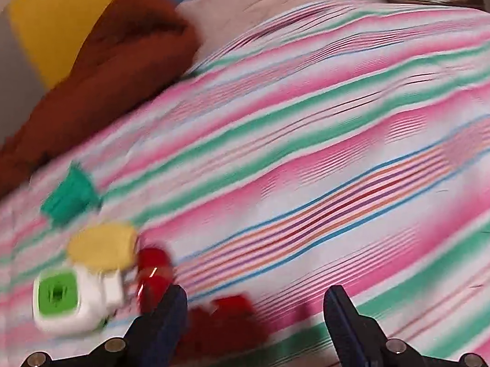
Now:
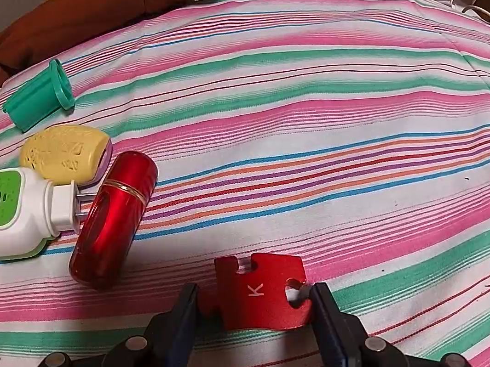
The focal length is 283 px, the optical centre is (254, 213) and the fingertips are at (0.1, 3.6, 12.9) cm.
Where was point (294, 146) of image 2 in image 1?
[287, 205]
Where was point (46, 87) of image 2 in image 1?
[74, 189]
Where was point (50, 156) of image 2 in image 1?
[94, 252]
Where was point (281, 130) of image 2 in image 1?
[275, 193]
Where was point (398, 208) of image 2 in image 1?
[379, 237]
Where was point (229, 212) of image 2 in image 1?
[243, 273]
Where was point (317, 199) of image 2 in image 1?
[309, 246]
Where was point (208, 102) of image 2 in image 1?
[210, 179]
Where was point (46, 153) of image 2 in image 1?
[89, 250]
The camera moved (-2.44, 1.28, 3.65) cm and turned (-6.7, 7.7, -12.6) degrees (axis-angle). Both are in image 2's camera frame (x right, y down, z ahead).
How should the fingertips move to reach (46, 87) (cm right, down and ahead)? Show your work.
Match in image 1: (74, 189)
Lens distortion: too large to triangulate
Estimated depth ~ 16.4 cm
Right of the camera ~ -16.7 cm
Down from the camera ~ -10.2 cm
From the fingertips = (right, down, depth) - fingertips = (-16.7, -10.2, 16.4) - (0.1, 3.6, 12.9) = (-16.8, -13.8, 3.5) cm
Is that point where the fingertips would close? no
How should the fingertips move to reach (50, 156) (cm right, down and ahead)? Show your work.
Match in image 1: (94, 252)
Lens distortion: too large to triangulate
Estimated depth ~ 13.8 cm
Right of the camera ~ -12.5 cm
Down from the camera ~ -3.5 cm
From the fingertips = (right, down, depth) - fingertips = (-12.5, -3.5, 13.8) - (0.1, 3.6, 12.9) = (-12.6, -7.1, 0.9) cm
Is that point where the fingertips would close? no
